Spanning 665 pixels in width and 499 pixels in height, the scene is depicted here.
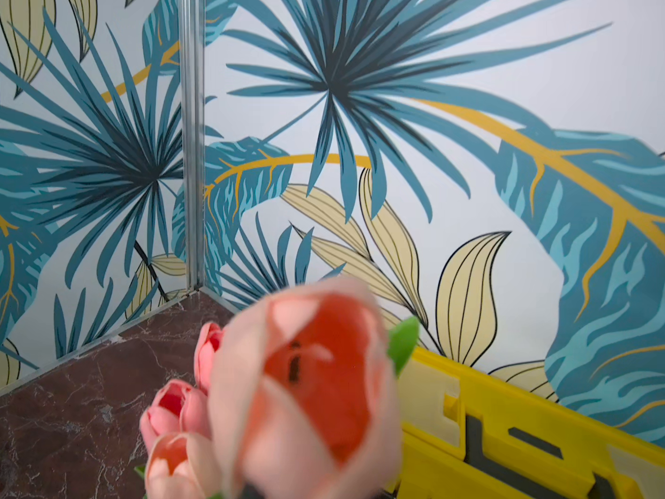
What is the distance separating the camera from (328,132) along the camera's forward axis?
1.667 feet

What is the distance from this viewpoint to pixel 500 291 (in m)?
0.461

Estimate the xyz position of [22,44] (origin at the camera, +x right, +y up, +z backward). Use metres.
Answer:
(-0.417, 0.259, -0.364)

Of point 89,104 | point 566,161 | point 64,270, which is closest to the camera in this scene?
point 566,161

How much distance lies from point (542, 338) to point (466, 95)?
11.90 inches

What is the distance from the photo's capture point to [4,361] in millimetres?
475

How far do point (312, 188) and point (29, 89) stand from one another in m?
0.439

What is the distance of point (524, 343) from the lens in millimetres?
466

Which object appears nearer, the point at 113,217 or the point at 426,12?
the point at 426,12

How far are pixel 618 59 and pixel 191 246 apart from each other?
749 mm

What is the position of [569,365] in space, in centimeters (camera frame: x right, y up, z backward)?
(29.0, -13.4, -44.9)

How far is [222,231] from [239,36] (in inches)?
14.30

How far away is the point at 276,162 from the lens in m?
0.571

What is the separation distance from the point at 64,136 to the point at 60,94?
58 mm

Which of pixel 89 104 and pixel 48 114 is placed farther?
pixel 89 104

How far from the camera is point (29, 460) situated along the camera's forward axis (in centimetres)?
37.8

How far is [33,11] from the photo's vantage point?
36.3cm

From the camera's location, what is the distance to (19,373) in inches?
19.77

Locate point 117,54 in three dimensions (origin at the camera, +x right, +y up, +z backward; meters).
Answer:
(-0.355, 0.300, -0.468)

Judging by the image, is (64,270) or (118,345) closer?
(64,270)

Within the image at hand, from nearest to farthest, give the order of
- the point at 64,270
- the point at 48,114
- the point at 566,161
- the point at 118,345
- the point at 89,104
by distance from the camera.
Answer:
the point at 566,161 < the point at 48,114 < the point at 89,104 < the point at 64,270 < the point at 118,345

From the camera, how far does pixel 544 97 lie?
0.381m

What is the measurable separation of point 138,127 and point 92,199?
0.492 ft
